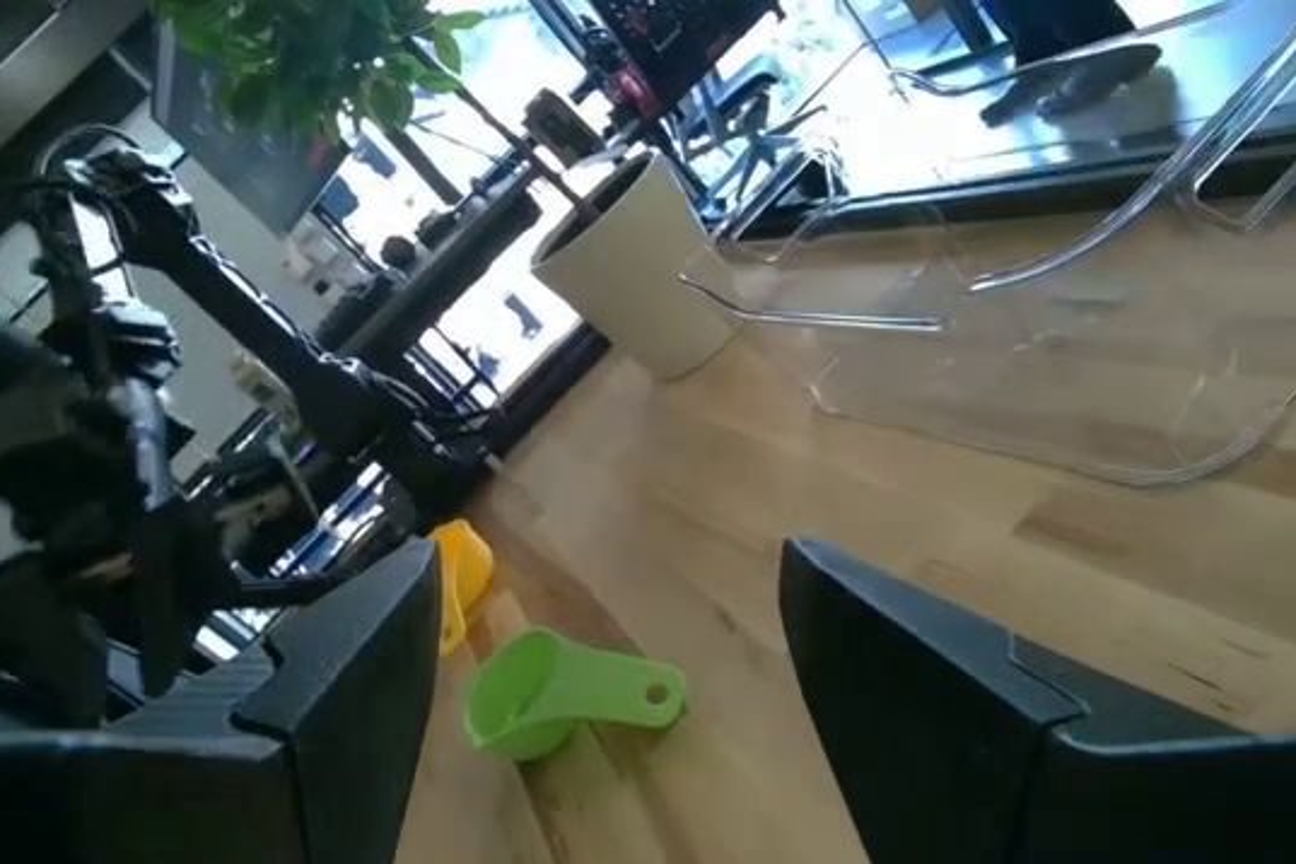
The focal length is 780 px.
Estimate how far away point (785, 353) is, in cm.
51.8
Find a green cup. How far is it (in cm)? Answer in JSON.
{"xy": [556, 684], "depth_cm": 37.3}
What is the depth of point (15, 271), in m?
3.278
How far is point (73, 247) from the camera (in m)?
0.519
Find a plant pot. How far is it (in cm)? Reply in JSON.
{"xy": [609, 264], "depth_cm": 55.1}
